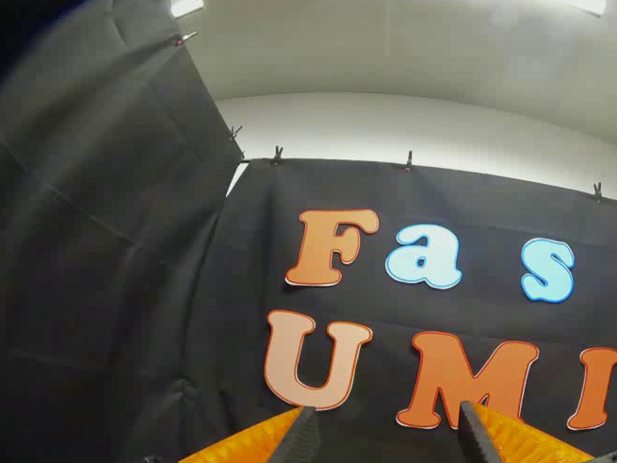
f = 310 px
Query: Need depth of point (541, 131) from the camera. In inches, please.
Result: Maybe 64.3 in.
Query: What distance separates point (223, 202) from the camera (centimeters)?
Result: Roughly 116.7 cm.
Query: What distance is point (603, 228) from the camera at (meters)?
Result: The camera is 0.655 m from point (603, 228).
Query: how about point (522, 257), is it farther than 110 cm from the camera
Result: No
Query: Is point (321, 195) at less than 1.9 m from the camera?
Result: Yes
